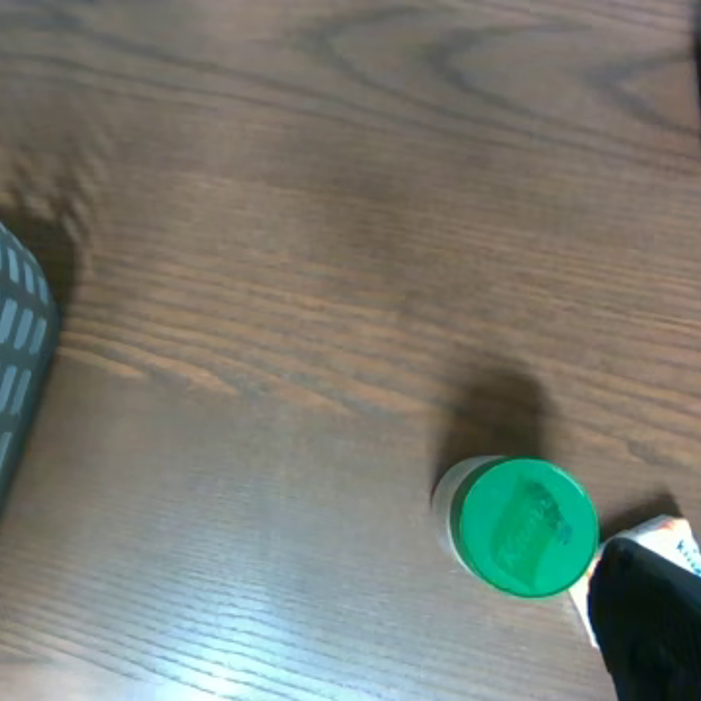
**How big is the gap between the gripper tips and the green-lidded jar in centimetres? A rough figure will do. Leave out the unit.**
24

